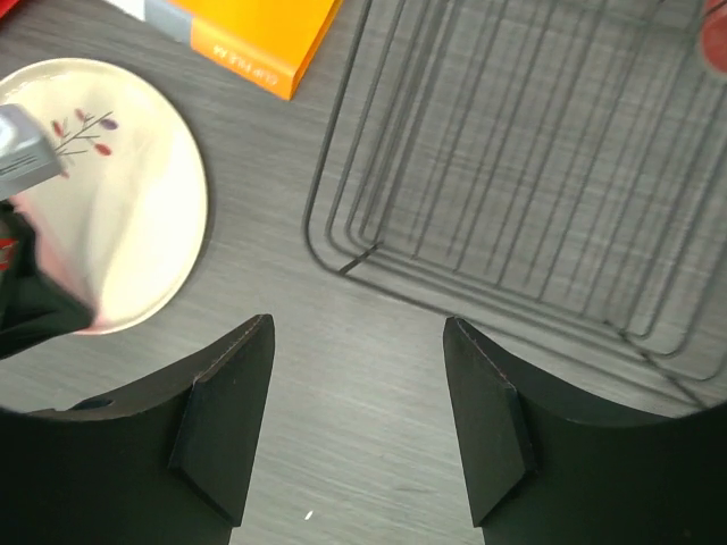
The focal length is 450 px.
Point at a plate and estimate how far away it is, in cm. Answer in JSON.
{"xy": [119, 221], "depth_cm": 34.8}
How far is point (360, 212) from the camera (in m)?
0.332
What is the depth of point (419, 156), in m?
0.324
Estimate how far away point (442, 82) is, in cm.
31.7
